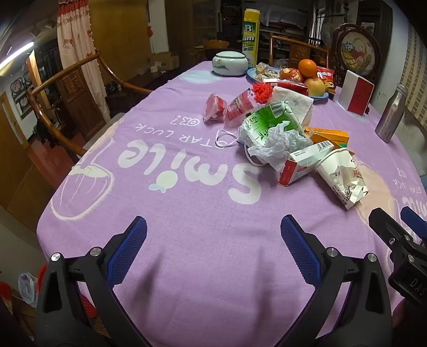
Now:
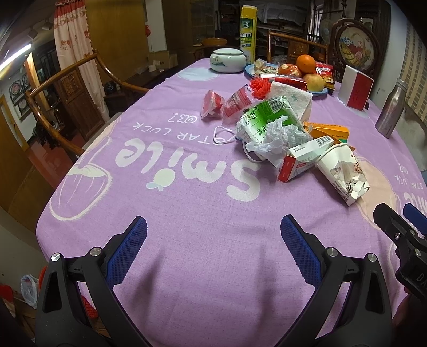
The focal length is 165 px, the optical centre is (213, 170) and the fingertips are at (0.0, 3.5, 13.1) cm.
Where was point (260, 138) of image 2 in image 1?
[262, 142]
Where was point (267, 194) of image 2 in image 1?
[268, 197]
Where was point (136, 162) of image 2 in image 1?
[139, 164]
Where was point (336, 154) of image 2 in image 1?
[335, 159]
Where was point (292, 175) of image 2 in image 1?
[293, 179]
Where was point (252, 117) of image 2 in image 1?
[254, 121]
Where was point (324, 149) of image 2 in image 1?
[324, 154]
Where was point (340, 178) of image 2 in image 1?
[339, 182]
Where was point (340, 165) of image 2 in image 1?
[340, 170]
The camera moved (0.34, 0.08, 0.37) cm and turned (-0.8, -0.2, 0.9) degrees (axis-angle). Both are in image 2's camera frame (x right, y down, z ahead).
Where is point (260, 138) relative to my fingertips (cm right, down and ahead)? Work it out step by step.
Match in image 1: (262, 142)
Lens distortion: small
With the camera's turn undone = (262, 142) rotated by (0.8, 0.2, -0.9) degrees = (262, 139)
Disparity in x = 262 - 260 = 2 px, too small to triangulate
Depth ~ 22.4 cm
Right of the camera ~ 6.6 cm
Down from the camera ~ -4.6 cm
Offset = (right, down, depth) - fingertips = (6.6, -4.6, 22.4) - (0.0, 3.5, 13.1) = (6.6, -8.1, 9.3) cm
Would closing now pinch that exact spot? no
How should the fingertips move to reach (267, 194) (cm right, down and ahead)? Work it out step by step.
Match in image 1: (268, 197)
Lens distortion: small
With the camera's turn undone = (268, 197) rotated by (0.8, 0.2, -0.9) degrees = (269, 194)
Disparity in x = 269 - 267 = 2 px, too small to triangulate
Depth ~ 20.4 cm
Right of the camera ~ 7.0 cm
Down from the camera ~ 3.1 cm
Offset = (right, down, depth) - fingertips = (7.0, 3.1, 20.4) - (0.0, 3.5, 13.1) = (7.0, -0.4, 7.3) cm
Would closing now pinch that exact spot? no
